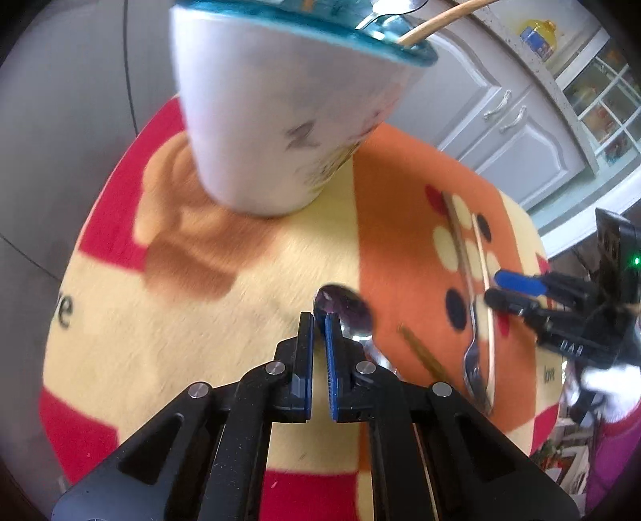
Is the spot at (206, 236) more distant from the camera than 30 cm? True or false?
False.
The spot at (474, 267): how much farther than the spot at (268, 296)? (in cm)
6.9
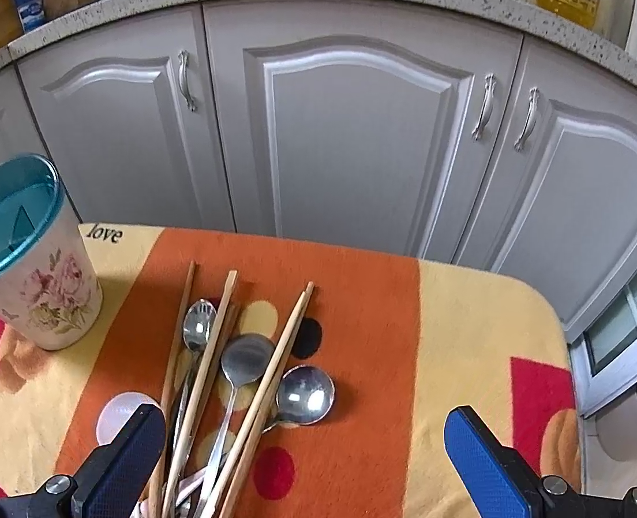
Is the spot at (318, 276) more distant from the camera than 23 cm? True or false?
True.
